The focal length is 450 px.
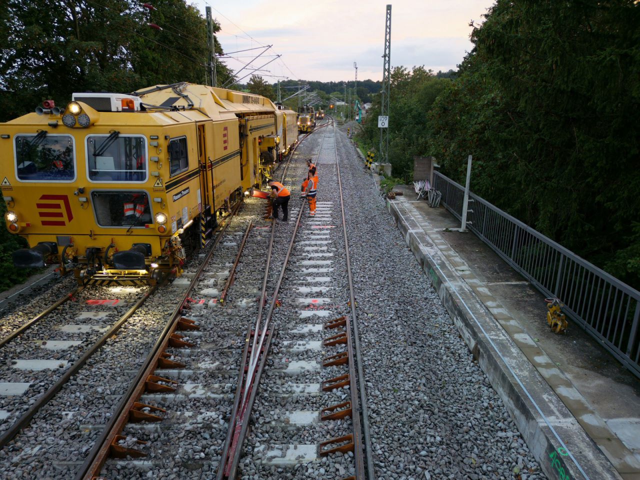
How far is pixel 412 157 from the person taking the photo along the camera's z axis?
2269cm

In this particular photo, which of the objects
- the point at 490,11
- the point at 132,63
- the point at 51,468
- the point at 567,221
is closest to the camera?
the point at 51,468

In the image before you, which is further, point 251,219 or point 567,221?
point 251,219

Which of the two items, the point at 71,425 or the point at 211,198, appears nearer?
the point at 71,425

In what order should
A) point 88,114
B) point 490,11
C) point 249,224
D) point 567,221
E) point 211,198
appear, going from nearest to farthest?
point 88,114 → point 567,221 → point 211,198 → point 249,224 → point 490,11

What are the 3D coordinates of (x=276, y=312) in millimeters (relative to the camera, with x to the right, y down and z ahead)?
(-781, 1305, 8188)

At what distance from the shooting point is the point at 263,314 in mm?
8070

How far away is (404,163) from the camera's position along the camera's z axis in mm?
24625

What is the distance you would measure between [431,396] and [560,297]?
10.3 ft

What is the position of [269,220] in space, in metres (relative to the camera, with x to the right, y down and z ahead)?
(-1.61, -0.62, 14.49)

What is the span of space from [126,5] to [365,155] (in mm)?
18305

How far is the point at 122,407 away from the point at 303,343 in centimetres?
274

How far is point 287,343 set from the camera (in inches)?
282

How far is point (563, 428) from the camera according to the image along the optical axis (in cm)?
475

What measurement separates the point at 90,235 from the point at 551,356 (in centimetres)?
771

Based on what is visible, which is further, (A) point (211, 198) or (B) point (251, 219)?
(B) point (251, 219)

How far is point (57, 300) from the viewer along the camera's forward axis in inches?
332

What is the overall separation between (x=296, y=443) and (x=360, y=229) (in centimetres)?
902

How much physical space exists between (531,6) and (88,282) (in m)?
9.44

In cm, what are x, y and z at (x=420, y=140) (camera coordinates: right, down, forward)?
(509, -504, 2303)

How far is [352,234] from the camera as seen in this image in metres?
13.0

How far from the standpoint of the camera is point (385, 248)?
12.0 metres

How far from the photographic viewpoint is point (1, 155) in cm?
772
